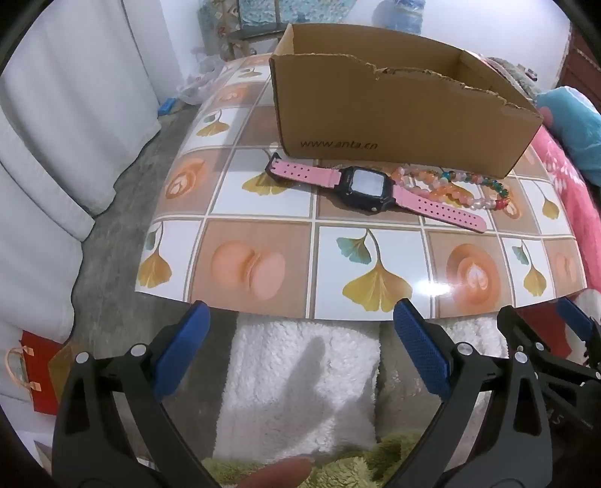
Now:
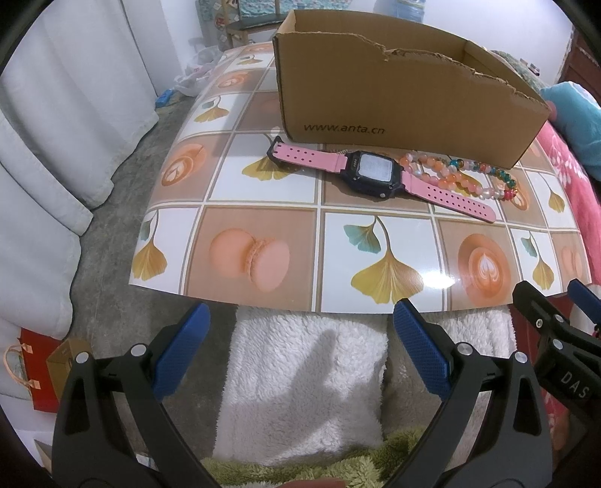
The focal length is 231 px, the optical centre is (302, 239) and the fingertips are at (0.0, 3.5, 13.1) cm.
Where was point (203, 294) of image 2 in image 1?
[206, 302]
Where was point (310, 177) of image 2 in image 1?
[306, 192]
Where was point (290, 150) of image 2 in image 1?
[287, 166]
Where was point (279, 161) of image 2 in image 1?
[276, 176]
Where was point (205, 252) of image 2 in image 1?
[207, 263]
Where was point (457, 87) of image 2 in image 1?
[447, 101]
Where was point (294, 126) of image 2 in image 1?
[291, 142]
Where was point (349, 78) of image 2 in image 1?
[342, 97]
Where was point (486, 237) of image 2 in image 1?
[476, 247]
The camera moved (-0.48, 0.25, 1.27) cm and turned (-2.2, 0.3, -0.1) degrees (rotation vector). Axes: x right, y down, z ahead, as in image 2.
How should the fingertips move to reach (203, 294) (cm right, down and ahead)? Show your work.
Match in image 1: (206, 302)
Lens distortion: small
With the camera's turn undone = (206, 302) rotated by (2.2, -0.3, 0.1) degrees = (205, 293)
Parallax in x = 205 - 203 = 2 px, too small to triangulate
Estimated depth ~ 15.2 cm
Right of the camera ~ -7.1 cm
Down from the camera ~ 4.0 cm
From the fingertips = (right, down, depth) - fingertips = (-7.1, 4.0, 15.2) - (0.0, 3.5, 13.1) = (-7.1, 0.5, 2.1) cm
Between the fingers? no
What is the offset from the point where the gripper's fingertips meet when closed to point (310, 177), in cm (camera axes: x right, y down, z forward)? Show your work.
Match in image 1: (306, 192)
Lens distortion: small
With the camera's turn undone = (306, 192) rotated by (2.2, -0.3, 0.1) degrees = (305, 183)
Parallax in y = 183 - 177 = 6 px, too small to triangulate
Estimated depth ~ 19.7 cm
Right of the camera = (x - centre x) * depth / focal length = (310 - 302) * 19.7 / 231 = 0.7 cm
Down from the camera = (y - centre y) * depth / focal length = (177 - 239) * 19.7 / 231 = -5.3 cm
From the fingertips = (right, down, depth) - fingertips = (0.7, -5.3, 19.7) - (0.0, 3.5, 13.1) = (0.7, -8.8, 6.6) cm
Between the fingers? no
